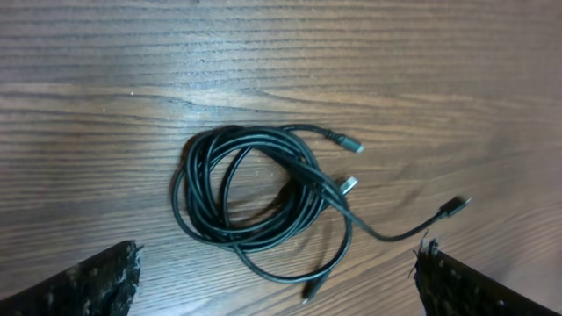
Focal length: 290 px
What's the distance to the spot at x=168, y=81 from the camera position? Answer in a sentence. I'd say 19.2 cm.
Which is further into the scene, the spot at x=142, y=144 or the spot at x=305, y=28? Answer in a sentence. The spot at x=305, y=28 is the farther one.
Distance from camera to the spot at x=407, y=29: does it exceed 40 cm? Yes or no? no
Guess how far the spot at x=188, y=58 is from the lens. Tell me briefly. 19.5 cm or so.
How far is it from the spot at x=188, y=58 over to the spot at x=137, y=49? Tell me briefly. Approximately 3.1 cm.
